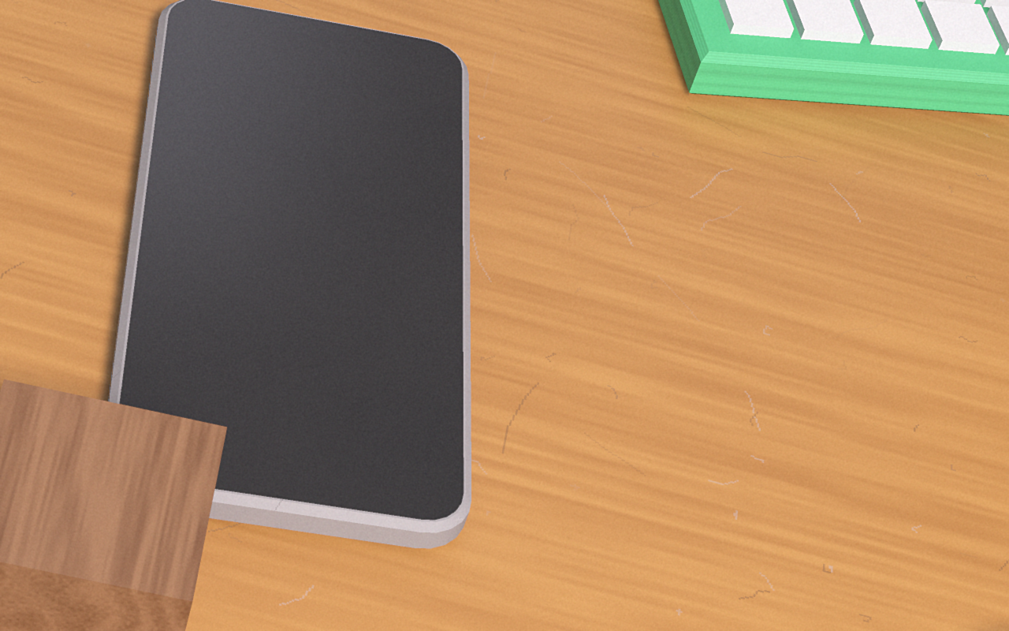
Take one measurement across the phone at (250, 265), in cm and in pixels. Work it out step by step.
Actual size ≈ 7.4 cm
Opposite edges: (127, 249), (470, 294)
Size in the image = √((470 − 127)² + (294 − 249)²) = 346 px
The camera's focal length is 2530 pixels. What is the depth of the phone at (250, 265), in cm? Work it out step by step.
Distance from the camera = focal length × actual size / size in the image = 2530 × 7.4 / 346 = 54.1 cm
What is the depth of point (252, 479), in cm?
49.8
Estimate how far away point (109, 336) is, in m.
0.526
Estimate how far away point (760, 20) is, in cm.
62.9
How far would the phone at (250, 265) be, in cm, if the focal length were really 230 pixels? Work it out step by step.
Distance from the camera = focal length × actual size / size in the image = 230 × 7.4 / 346 = 4.9 cm
